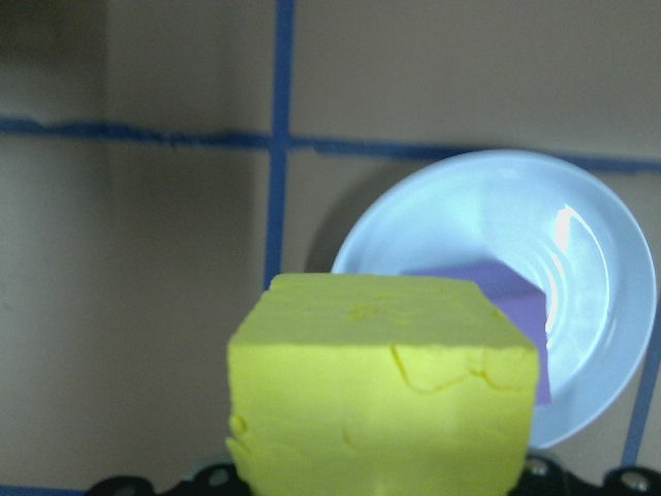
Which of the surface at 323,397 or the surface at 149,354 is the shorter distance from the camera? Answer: The surface at 323,397.
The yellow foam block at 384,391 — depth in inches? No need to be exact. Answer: 4 in.
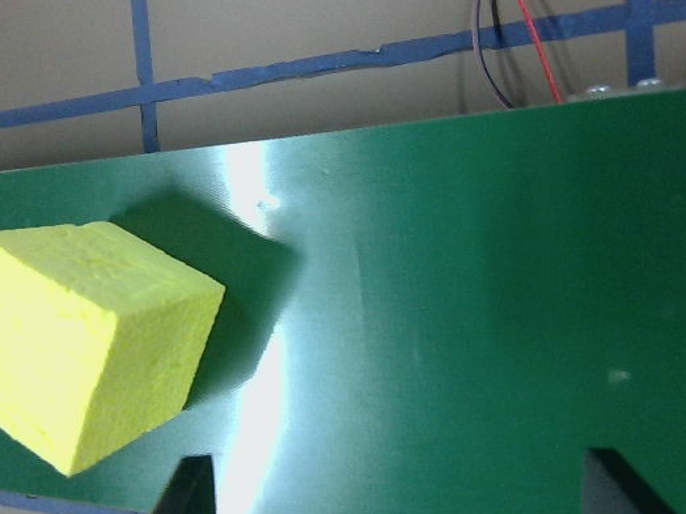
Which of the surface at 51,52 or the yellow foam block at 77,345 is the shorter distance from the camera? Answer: The yellow foam block at 77,345.
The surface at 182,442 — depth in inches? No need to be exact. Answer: 10 in.
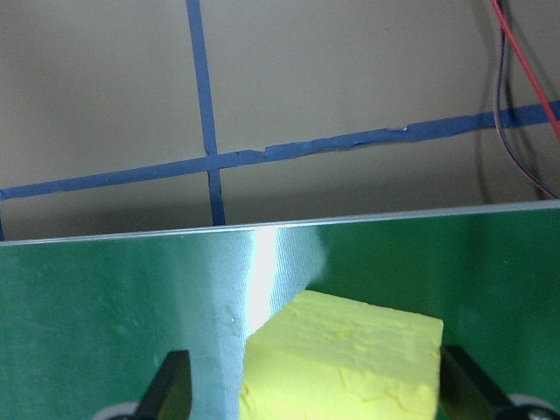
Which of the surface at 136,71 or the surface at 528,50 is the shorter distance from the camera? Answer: The surface at 528,50.
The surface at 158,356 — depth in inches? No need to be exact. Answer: 9 in.
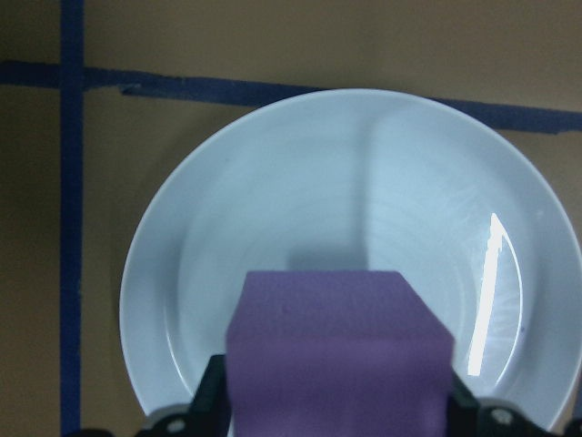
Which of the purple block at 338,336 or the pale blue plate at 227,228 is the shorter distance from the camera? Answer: The purple block.
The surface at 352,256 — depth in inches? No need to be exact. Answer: 7 in.
